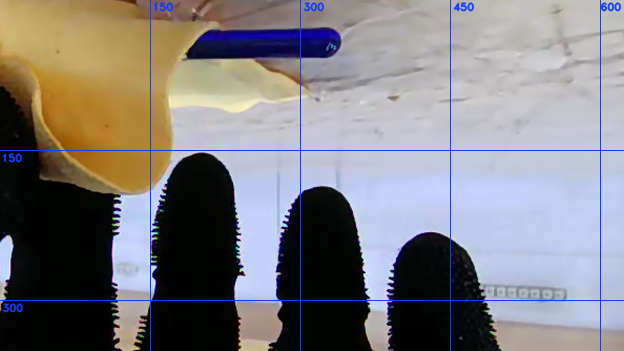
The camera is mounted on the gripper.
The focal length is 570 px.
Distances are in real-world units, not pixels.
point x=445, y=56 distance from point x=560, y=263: 12.9 inches
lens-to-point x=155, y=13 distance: 4.6 inches
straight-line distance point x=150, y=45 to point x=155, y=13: 0.8 inches
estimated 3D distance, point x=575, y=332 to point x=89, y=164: 16.2 inches
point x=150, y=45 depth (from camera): 4.0 inches
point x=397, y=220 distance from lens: 18.7 inches
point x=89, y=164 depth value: 3.8 inches
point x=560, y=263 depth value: 17.6 inches
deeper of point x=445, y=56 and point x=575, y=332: Point x=575, y=332
